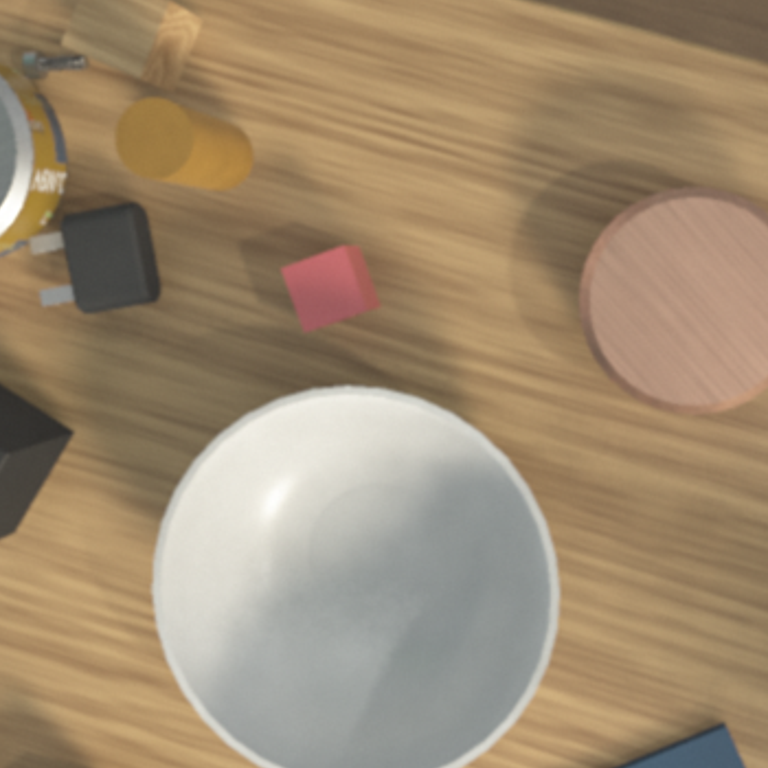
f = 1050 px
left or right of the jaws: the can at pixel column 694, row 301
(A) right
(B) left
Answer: (A) right
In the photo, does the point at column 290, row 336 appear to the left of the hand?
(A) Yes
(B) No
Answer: (A) Yes
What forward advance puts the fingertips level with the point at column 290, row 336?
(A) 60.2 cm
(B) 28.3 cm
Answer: (B) 28.3 cm
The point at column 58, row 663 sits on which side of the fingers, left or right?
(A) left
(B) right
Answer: (A) left
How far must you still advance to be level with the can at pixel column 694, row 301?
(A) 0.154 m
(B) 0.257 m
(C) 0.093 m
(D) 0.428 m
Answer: (B) 0.257 m
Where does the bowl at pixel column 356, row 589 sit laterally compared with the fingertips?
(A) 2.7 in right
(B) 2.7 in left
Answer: (B) 2.7 in left
